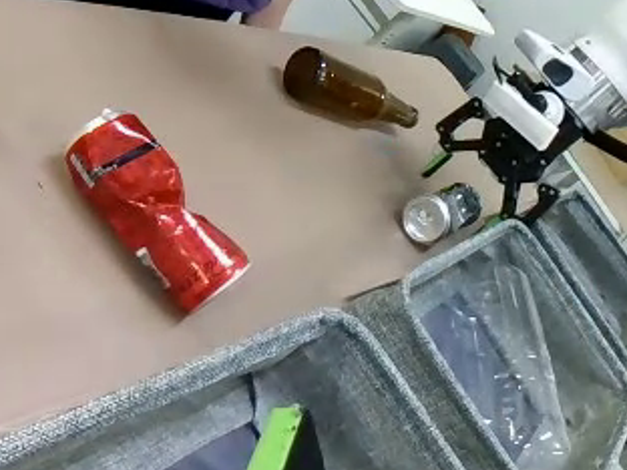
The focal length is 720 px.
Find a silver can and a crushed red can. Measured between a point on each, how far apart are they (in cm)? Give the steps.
Silver can: pixel (437, 213), depth ≈ 72.1 cm
Crushed red can: pixel (123, 171), depth ≈ 40.1 cm
Offset in the image plane ≈ 19.1 cm
Depth offset = 72.1 - 40.1 = 32.0 cm
Distance = sqrt(offset in the image plane^2 + depth offset^2) = sqrt(19.1^2 + 32.0^2) = 37.3 cm
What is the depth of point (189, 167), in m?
0.513
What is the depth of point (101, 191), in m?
0.399
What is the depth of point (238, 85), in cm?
63.9
